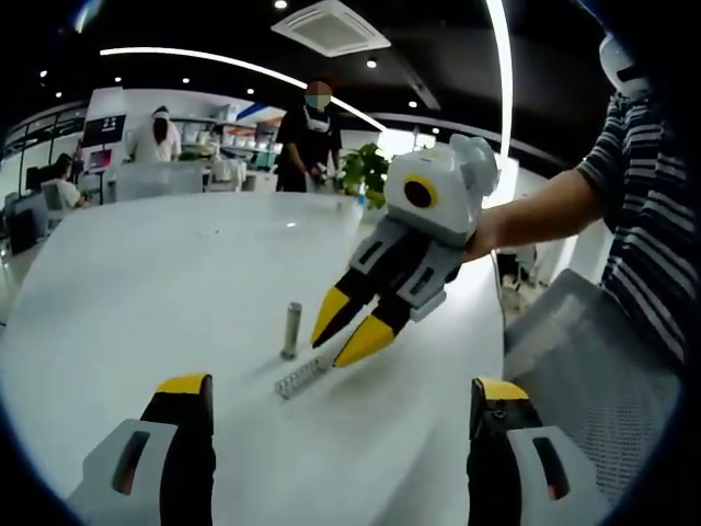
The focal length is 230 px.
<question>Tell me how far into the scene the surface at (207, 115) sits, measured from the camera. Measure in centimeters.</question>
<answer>347.8 cm</answer>
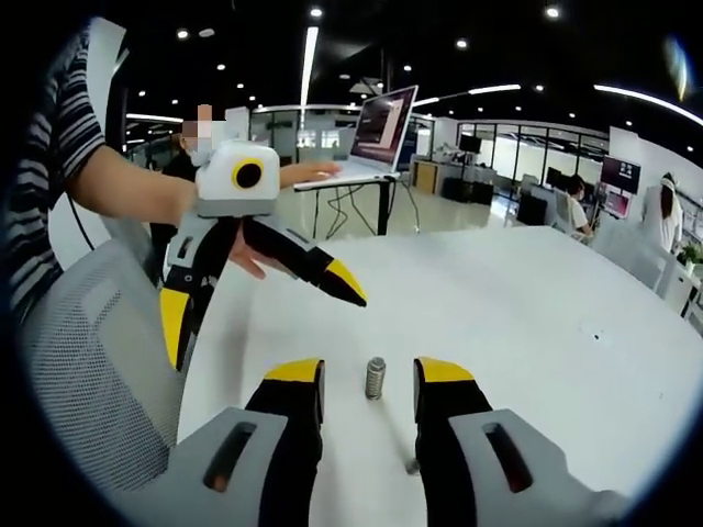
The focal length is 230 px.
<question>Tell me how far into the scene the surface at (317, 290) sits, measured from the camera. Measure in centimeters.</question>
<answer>37.3 cm</answer>
